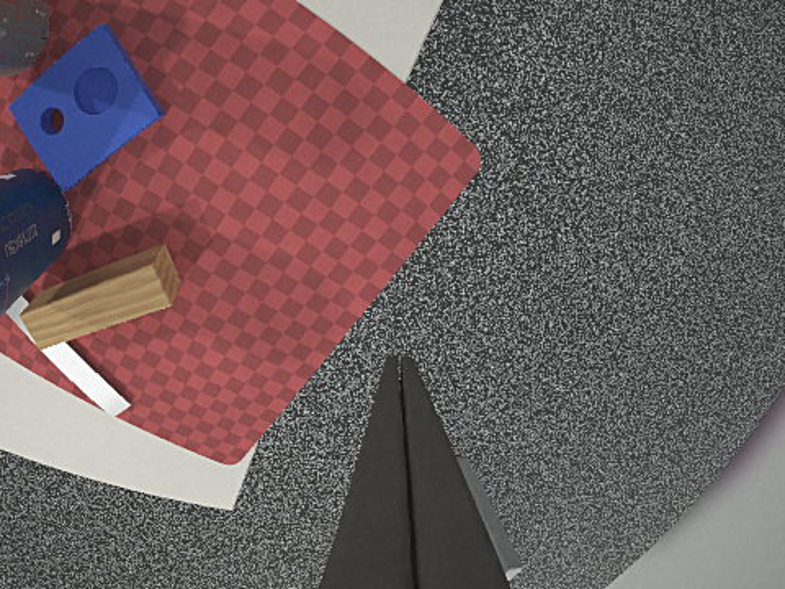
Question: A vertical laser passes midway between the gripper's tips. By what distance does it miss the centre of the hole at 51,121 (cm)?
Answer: 17.1cm

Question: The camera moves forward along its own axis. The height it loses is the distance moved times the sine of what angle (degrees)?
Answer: 59 deg

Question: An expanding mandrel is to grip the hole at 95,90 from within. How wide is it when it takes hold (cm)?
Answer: 2.7cm

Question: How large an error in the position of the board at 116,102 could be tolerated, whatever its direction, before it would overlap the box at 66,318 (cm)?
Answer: 5.4cm

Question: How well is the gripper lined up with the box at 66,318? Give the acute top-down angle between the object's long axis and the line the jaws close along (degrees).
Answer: 14 deg

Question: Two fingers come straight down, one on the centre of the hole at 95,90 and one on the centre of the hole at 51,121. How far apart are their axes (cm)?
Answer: 3.2cm

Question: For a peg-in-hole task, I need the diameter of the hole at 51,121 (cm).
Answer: 1.7cm

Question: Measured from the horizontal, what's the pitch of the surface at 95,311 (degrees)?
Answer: 0 deg

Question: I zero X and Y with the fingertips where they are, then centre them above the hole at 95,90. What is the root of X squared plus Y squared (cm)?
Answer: 15.1cm

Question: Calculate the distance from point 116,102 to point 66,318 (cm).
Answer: 12.9cm

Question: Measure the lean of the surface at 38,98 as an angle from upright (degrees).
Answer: 90 deg

